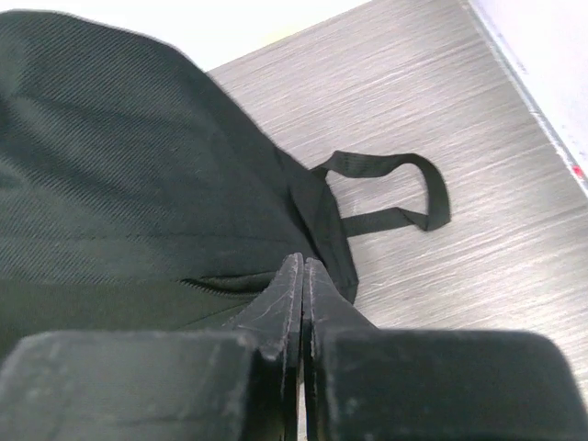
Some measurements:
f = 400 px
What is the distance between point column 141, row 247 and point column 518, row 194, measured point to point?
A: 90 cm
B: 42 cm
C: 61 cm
B
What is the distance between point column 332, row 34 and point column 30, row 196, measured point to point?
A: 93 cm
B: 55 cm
B
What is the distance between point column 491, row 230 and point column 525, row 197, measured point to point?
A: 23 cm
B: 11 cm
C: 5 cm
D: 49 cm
C
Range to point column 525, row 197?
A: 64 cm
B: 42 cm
B
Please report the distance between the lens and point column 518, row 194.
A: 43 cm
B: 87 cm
A
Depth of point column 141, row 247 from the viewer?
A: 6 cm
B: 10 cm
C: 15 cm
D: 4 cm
C
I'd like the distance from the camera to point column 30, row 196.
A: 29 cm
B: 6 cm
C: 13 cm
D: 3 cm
C
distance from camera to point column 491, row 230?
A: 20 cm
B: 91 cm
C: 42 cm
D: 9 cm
C
